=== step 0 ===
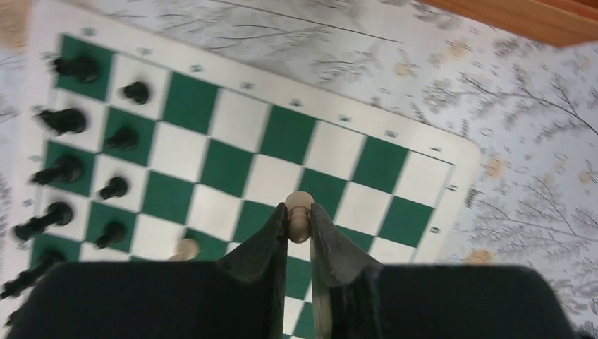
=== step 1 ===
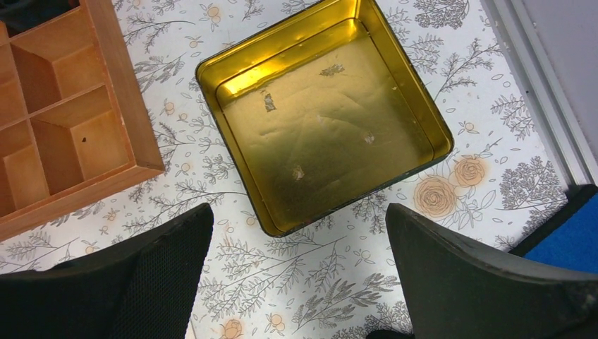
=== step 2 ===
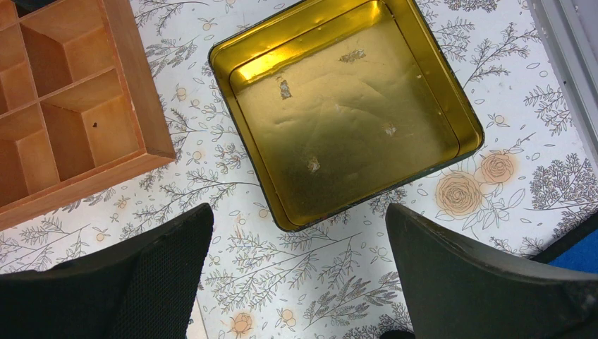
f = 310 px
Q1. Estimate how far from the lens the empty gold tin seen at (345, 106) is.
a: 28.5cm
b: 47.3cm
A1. a: 28.5cm

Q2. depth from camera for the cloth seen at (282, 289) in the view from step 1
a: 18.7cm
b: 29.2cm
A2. b: 29.2cm

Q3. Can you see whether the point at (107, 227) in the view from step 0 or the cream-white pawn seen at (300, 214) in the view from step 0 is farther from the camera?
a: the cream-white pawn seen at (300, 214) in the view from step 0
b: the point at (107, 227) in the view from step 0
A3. b: the point at (107, 227) in the view from step 0

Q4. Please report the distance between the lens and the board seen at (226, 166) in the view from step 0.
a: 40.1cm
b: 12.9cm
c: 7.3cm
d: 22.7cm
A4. d: 22.7cm

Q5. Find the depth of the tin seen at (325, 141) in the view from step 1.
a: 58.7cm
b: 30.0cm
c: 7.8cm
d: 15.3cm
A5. b: 30.0cm

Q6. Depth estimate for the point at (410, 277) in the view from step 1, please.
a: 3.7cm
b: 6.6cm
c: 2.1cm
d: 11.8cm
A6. d: 11.8cm

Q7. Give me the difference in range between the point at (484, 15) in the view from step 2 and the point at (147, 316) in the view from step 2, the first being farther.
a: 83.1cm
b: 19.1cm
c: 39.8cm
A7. b: 19.1cm

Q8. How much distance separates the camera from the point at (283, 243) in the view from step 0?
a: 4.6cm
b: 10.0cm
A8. b: 10.0cm

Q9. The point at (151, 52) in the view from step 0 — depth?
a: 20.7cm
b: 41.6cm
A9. a: 20.7cm

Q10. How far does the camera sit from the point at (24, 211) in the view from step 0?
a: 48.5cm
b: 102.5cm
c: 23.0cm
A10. c: 23.0cm

